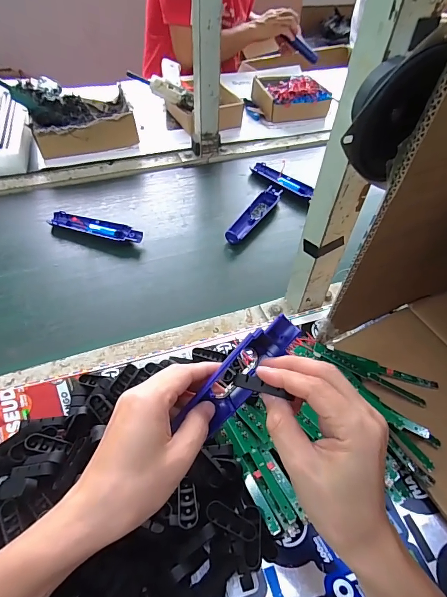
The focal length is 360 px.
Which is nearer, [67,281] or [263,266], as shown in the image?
[67,281]

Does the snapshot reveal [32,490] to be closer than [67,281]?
Yes

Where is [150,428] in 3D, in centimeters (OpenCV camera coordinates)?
(-5.0, 8.9, 24.8)

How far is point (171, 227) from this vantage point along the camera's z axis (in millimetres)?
661

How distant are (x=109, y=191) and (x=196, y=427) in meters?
0.591

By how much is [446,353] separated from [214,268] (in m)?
0.363

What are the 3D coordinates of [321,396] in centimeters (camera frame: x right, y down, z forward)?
(6.6, 6.6, 24.5)

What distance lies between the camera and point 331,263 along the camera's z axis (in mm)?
464

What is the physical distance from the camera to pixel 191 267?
605mm

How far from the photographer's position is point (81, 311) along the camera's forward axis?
529 millimetres

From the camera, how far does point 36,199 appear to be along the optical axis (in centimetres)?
70.7

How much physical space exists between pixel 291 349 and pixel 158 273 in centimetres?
25.7

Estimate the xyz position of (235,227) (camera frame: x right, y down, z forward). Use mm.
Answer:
(22, -127, 655)

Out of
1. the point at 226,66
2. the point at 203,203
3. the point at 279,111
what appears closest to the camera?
the point at 203,203

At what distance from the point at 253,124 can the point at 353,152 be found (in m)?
0.725

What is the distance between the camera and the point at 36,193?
720mm

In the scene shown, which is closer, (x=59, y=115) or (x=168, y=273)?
(x=168, y=273)

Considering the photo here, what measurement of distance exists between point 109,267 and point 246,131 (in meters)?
0.526

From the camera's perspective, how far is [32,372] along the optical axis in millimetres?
458

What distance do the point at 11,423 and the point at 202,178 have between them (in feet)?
1.892

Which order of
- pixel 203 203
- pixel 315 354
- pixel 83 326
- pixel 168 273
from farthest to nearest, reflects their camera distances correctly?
pixel 203 203
pixel 168 273
pixel 83 326
pixel 315 354

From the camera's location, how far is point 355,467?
230mm

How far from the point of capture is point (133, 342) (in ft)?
1.617
